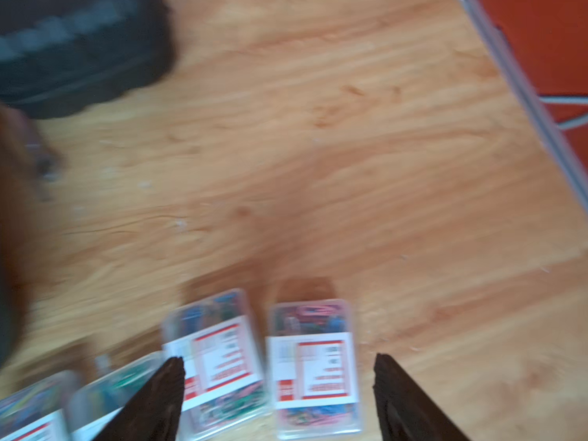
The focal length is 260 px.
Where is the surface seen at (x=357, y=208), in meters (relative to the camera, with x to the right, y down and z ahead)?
(0.049, -0.009, 0.211)

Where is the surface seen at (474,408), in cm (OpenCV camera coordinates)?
(12.0, 11.7, 18.3)

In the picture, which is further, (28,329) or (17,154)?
(17,154)

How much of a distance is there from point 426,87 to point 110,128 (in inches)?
10.91

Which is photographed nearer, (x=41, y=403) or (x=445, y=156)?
(x=41, y=403)

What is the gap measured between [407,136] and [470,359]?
165mm

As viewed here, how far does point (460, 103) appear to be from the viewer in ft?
0.799

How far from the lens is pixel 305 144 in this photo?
0.727 ft

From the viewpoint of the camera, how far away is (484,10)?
340 millimetres

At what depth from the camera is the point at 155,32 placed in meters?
0.186

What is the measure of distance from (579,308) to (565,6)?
0.883 ft

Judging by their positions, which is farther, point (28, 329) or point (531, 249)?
point (531, 249)

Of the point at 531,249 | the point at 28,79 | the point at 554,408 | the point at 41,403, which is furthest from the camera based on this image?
the point at 531,249

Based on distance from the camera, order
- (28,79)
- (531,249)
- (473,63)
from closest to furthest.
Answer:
(28,79)
(531,249)
(473,63)

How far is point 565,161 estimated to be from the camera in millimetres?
299

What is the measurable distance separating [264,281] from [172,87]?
17.5 centimetres

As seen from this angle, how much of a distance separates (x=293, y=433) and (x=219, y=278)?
0.100 meters

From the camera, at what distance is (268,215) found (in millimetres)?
204

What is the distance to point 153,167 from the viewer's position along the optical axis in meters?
0.206

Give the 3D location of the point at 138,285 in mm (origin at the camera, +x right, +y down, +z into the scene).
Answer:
(-112, 44, 184)

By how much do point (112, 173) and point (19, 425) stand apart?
0.156 meters

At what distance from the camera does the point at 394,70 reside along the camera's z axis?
0.247 meters

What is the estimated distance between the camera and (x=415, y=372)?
0.185 m
